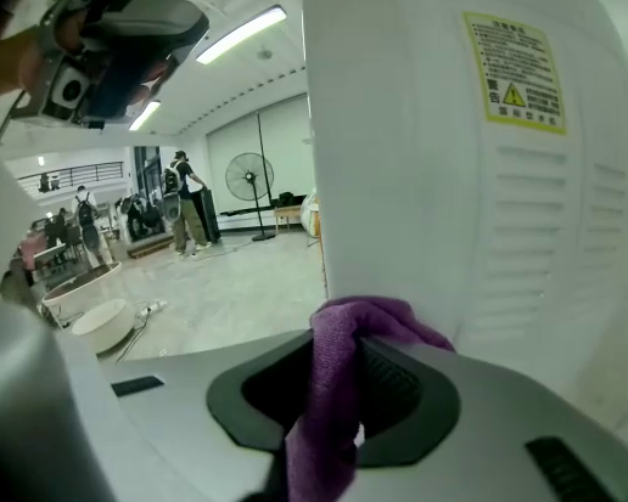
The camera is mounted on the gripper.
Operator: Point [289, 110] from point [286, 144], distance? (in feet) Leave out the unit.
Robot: 2.2
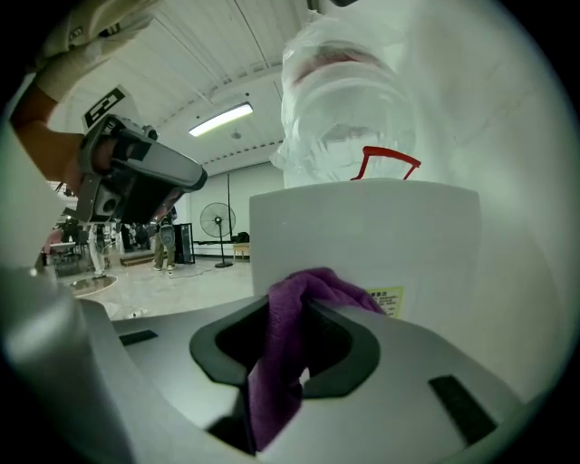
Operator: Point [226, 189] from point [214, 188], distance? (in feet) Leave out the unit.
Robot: 1.6
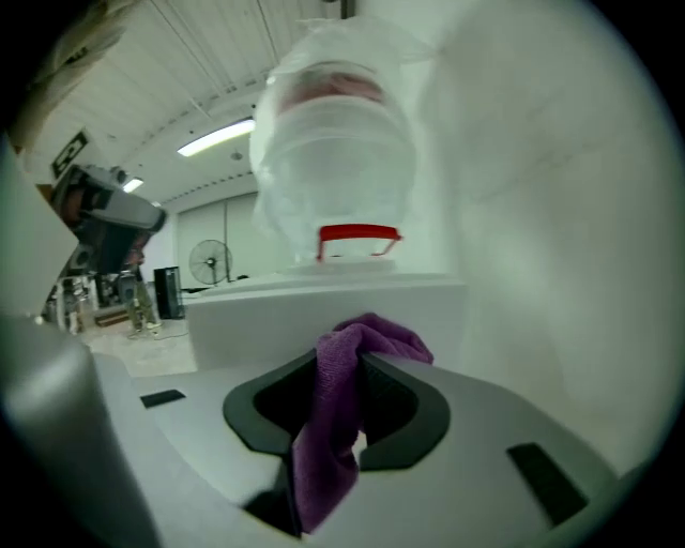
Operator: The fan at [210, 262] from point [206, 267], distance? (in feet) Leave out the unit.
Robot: 0.4
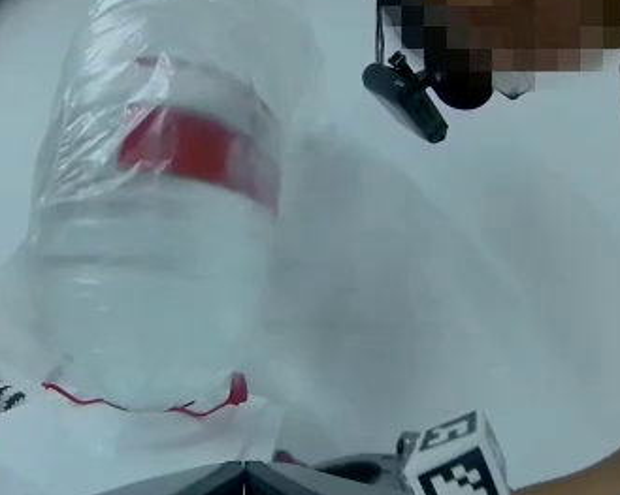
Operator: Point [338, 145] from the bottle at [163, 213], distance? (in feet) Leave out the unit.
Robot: 1.3
